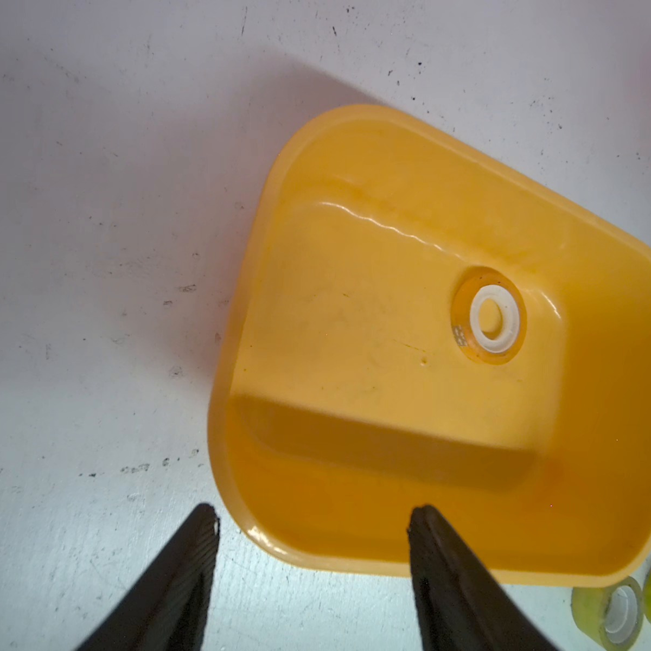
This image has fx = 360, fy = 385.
Query: Along the gripper's pointing direction, how far is the fingertip plane from the shallow yellow-orange plastic tray at x=353, y=338? No need to be exact.
Result: About 12 centimeters.
Query: Looking at the image, is the shallow yellow-orange plastic tray at x=353, y=338 situated on the gripper's left or right?
Result: Right.
